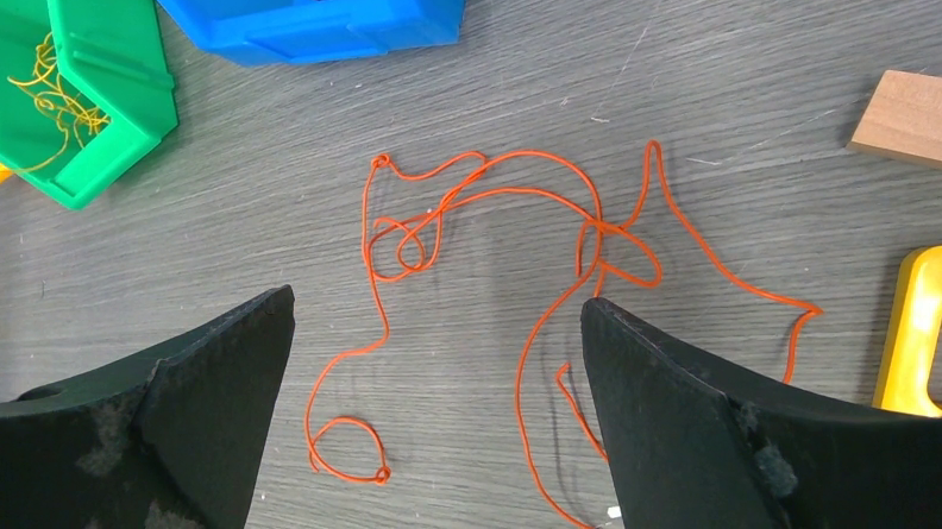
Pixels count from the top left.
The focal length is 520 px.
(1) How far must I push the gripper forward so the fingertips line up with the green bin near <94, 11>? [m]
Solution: 0.267 meters
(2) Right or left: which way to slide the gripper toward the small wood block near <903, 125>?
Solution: right
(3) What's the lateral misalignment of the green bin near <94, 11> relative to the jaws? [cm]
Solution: 24.1 centimeters to the left
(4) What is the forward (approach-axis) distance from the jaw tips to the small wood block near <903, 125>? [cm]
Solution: 5.4 centimeters
